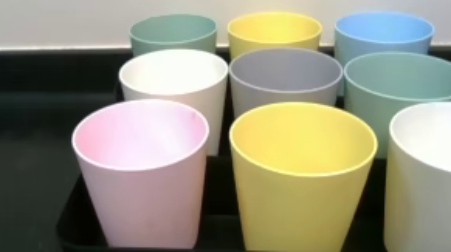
Would a rightward swipe starting at the grey cup located at (278,74), as seen by the camera, head toward the pink cup located at (137,141)?
Answer: no
If the grey cup located at (278,74) were nudged slightly to the right in the image, would the gap between it and the pink cup located at (137,141) in the photo shrink?
Answer: no
